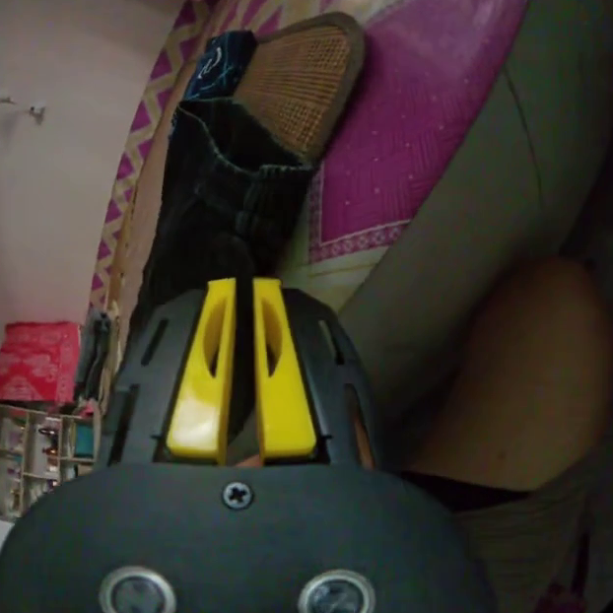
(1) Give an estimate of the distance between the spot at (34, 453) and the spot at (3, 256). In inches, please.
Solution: Just about 77.1 inches.
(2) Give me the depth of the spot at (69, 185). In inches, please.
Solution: Maybe 57.6 inches.
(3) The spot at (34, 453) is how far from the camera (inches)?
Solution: Roughly 64.7 inches from the viewpoint.
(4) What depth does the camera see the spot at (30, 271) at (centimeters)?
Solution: 171.4 centimeters.
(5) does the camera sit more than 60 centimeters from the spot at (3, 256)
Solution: Yes
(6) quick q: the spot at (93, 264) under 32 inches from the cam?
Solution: No
